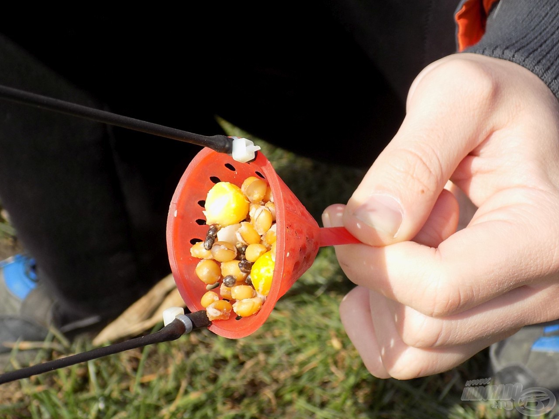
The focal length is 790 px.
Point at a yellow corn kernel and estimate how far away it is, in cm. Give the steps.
Location: (225, 205)
Edge pixels: (205, 221), (242, 192)
Size in pixels = √((242 − 205)² + (221 − 192)²) = 47 px
Real size ≈ 1.5 cm
Depth = focal length × real size ÷ size in pixels = 790 × 1.5 ÷ 47 = 25.2 cm
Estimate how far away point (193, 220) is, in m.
0.270
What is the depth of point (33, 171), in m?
0.345
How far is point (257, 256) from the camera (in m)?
0.259
